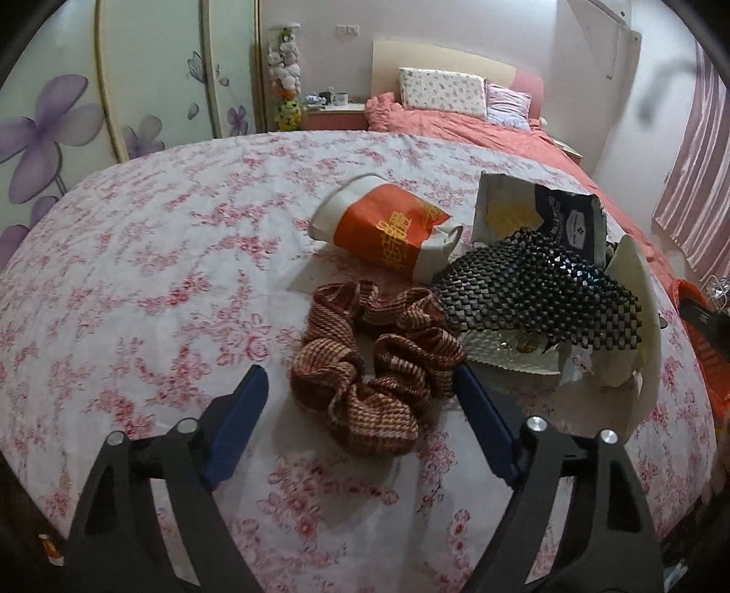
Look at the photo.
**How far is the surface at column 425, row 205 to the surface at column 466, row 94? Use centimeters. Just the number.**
208.1

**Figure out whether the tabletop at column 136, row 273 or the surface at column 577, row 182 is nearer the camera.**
tabletop at column 136, row 273

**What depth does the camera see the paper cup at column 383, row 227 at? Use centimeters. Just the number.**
16.5

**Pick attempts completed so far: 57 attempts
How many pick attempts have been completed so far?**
57 attempts

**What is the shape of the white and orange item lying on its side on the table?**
It is roughly cylindrical, like a cup, with a crumpled end.

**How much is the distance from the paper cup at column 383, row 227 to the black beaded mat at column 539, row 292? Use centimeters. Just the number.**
9.7

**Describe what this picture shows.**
A gripper reaches over a table with a floral cloth toward a crumpled brown checked cloth, with assorted discarded-looking items behind it and a bed in the background.

